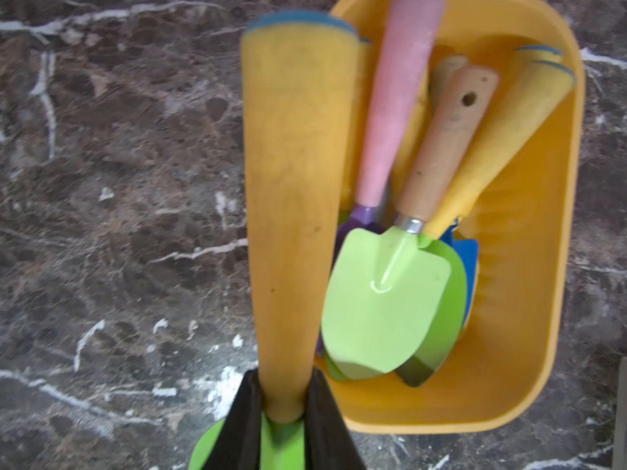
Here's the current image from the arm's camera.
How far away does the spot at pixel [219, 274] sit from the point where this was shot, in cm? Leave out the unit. 20.2
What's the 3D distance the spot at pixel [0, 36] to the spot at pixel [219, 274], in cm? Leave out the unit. 22.1
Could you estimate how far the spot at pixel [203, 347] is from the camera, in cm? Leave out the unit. 20.3
